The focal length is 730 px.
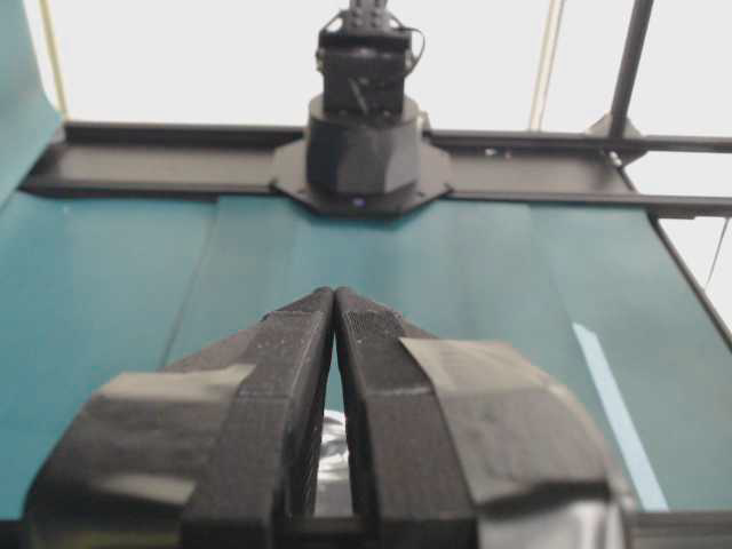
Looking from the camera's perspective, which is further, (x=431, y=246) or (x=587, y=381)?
(x=431, y=246)

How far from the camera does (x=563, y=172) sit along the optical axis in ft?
2.661

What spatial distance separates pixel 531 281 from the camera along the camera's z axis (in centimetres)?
62.1

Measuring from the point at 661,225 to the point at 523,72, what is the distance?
0.654 m

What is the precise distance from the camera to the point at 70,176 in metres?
0.772

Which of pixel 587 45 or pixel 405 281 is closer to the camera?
pixel 405 281

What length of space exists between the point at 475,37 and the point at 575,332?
841 millimetres

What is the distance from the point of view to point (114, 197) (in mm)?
741

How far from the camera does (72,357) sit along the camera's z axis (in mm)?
527

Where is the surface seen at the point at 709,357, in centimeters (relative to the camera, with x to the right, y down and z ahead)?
(26.7, 6.6, 54.2)

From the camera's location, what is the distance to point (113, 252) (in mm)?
650

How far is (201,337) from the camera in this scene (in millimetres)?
546

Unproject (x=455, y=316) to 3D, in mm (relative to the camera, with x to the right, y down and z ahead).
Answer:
(82, 37, 577)

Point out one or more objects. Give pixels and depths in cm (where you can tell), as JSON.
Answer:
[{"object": "tape strip", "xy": [618, 412], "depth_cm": 48.9}, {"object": "bag", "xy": [331, 474]}]

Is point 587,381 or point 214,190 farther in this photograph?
point 214,190

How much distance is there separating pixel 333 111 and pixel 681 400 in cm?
39.8

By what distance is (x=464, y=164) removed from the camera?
2.701 ft

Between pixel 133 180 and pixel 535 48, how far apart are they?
810 mm
